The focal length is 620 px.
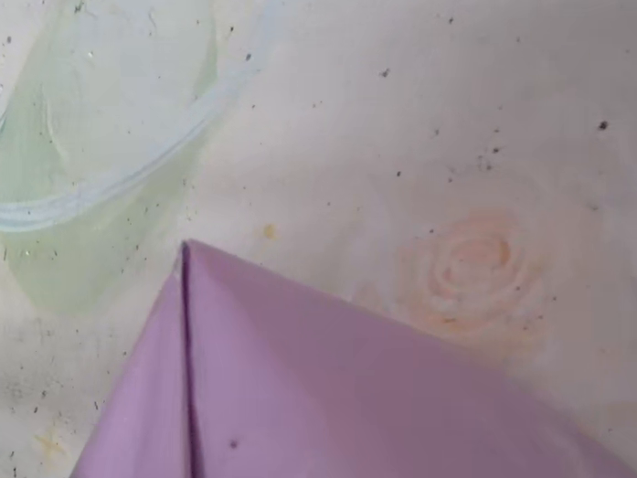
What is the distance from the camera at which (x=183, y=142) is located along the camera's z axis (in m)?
0.316

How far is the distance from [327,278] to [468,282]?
54 mm

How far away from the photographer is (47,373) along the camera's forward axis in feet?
1.108

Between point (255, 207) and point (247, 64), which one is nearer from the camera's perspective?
point (255, 207)

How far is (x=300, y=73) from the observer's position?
0.285 metres

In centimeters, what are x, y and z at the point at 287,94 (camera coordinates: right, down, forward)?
(-1.7, -5.5, 28.6)

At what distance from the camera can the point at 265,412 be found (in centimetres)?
9.5

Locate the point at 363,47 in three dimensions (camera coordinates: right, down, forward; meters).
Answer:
(0.013, -0.066, 0.271)

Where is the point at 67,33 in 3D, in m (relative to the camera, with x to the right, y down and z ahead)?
(-0.159, -0.117, 0.395)

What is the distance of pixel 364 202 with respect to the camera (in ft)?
0.827

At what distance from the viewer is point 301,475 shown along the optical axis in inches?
3.50

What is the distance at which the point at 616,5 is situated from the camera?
0.225m

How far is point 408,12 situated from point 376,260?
0.284 feet

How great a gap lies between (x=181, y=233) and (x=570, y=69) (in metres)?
0.166

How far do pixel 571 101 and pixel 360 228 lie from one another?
74 millimetres

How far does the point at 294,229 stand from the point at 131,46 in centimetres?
16.1

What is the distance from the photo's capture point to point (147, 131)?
13.07 inches

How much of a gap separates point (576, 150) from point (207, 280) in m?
0.147

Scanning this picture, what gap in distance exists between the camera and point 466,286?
8.78 inches
